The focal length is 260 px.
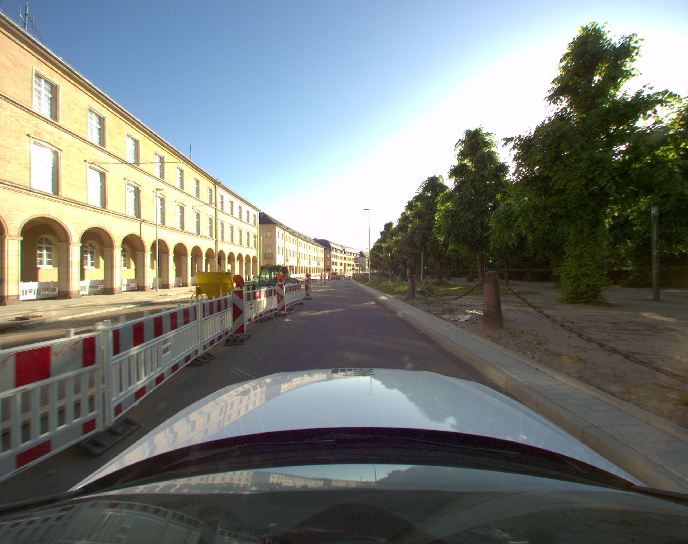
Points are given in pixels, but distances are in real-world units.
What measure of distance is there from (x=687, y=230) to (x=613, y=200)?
614 centimetres

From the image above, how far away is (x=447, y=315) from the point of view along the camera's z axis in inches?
293

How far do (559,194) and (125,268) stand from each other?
107ft

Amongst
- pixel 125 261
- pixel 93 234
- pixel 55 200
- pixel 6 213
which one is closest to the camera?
pixel 6 213

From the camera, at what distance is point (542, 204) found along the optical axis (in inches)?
384

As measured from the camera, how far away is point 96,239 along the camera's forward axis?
68.2ft

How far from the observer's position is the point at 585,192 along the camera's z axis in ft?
29.4

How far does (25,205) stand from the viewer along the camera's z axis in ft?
43.7

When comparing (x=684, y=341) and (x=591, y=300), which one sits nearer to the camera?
(x=684, y=341)

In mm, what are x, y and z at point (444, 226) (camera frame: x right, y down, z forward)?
(6010, -2687, 16109)

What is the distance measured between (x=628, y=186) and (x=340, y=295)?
14.0 metres

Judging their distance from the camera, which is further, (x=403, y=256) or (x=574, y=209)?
(x=403, y=256)

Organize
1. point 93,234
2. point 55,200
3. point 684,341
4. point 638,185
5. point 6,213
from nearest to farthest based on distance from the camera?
point 684,341 < point 638,185 < point 6,213 < point 55,200 < point 93,234

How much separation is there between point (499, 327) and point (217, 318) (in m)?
5.92

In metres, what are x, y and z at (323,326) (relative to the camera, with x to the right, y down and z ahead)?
(-0.73, 1.59, 7.36)

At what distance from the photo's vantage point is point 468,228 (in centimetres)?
1570

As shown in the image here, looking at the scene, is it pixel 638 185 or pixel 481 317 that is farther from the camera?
pixel 638 185

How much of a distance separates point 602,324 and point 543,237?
14580mm

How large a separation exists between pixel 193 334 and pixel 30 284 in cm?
1806

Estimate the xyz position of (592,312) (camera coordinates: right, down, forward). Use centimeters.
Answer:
(716, 121, 755)

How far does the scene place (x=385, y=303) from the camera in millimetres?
11659

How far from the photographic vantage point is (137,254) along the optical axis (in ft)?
71.0

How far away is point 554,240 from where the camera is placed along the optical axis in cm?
1738
